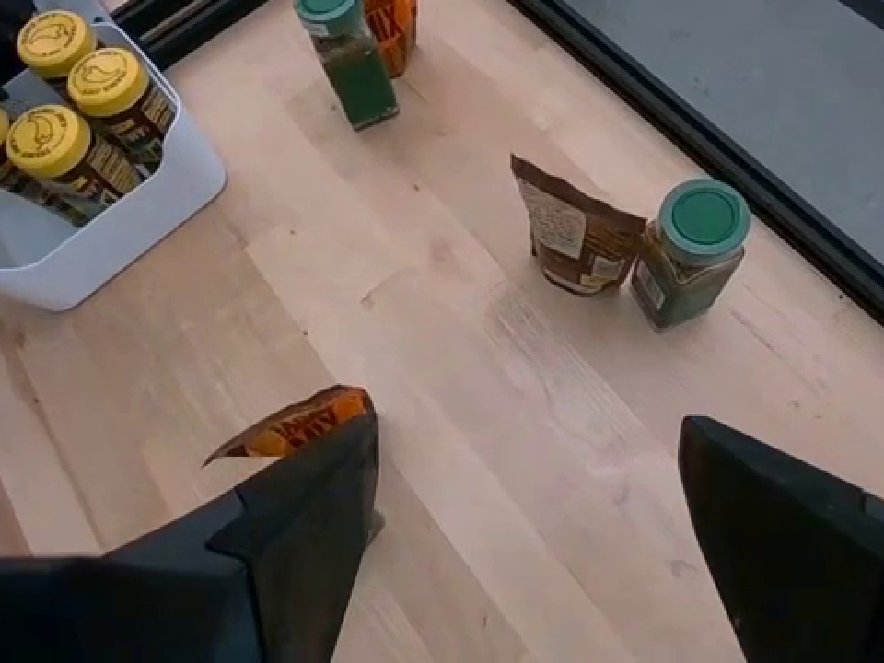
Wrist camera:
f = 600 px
Operator: Which direction, left or right, should a viewer glance to move from the green-lidded jar at pixel 697,232 over to the yellow-lidded spice jar at pixel 115,93 in this picture?
a. left
b. right
Robot: a
Operator: If y grows downward from the top of the photo, does the green-lidded jar at pixel 697,232 have a bigger y than the yellow-lidded spice jar at pixel 115,93?
a. yes
b. no
Robot: a
Operator: Cutting a strip off one side of this photo to lose the yellow-lidded spice jar at pixel 115,93 but keep the brown packet at pixel 586,236, which side should I cut, left or right?
a. right
b. left
Robot: b
Operator: If the camera turned toward the brown packet at pixel 586,236 and badly overshot, from which edge of the view would the brown packet at pixel 586,236 leave, left or right?
a. right
b. left
Robot: b
Operator: Would the NumPy slice img[:, img.shape[1] // 2:] include the green-lidded jar at pixel 697,232?
a. yes
b. no
Robot: a
